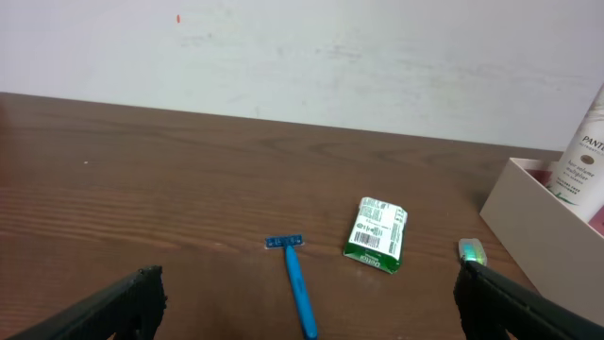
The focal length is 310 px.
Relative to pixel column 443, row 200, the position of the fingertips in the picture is lower.
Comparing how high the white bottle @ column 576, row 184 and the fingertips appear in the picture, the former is higher.
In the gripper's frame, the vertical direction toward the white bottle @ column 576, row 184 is down.
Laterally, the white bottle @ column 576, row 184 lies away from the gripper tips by 0.27 metres to the right.
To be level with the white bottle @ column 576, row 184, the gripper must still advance 0.20 metres.
